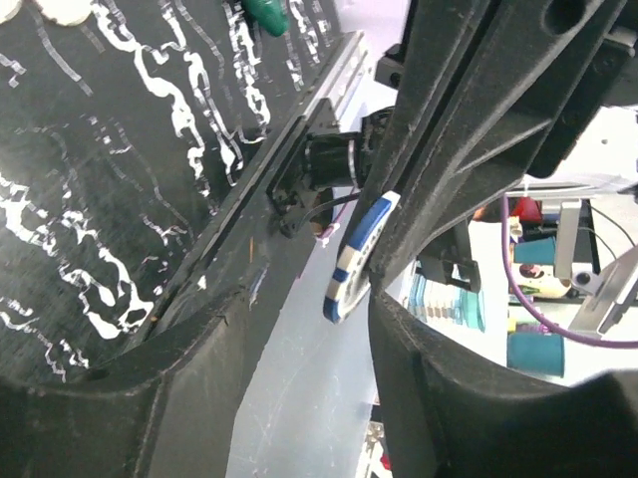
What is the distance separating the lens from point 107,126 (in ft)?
0.86

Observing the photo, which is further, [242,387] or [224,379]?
[242,387]

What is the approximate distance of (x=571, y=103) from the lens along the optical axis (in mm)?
137

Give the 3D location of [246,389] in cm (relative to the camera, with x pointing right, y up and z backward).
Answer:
(-6.8, -14.2, -40.2)

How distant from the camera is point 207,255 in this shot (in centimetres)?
35.6

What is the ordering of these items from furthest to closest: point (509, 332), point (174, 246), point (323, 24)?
1. point (509, 332)
2. point (323, 24)
3. point (174, 246)

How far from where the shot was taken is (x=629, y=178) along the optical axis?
1.291 feet

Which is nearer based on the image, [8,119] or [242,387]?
[8,119]

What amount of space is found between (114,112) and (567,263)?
84.4 centimetres

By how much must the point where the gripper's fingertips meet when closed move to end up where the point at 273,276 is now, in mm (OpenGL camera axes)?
(-43, -20, -297)

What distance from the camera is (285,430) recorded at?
47.1 centimetres

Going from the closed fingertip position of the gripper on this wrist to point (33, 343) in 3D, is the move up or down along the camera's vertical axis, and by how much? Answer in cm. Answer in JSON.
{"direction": "down", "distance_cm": 3.6}

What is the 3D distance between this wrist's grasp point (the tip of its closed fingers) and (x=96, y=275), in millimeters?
168

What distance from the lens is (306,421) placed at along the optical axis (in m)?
0.52

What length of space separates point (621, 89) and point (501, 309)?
253.3cm

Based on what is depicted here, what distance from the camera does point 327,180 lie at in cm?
48.7

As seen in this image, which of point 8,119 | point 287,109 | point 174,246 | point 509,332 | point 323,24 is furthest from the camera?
point 509,332

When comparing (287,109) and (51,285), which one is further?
(287,109)

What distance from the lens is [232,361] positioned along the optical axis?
121mm

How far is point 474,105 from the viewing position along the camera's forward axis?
0.351 ft

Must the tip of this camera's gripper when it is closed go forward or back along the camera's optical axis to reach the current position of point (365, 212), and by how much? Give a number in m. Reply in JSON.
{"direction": "back", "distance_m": 0.034}

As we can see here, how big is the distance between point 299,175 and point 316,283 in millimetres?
143

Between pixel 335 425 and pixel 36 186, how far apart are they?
19.96 inches

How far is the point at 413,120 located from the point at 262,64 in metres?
0.36

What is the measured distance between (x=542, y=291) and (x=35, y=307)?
2.91 meters

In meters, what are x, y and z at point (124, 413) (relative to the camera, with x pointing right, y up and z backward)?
(-0.024, -0.022, -0.052)

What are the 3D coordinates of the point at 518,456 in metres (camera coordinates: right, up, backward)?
(0.023, -0.025, -0.048)
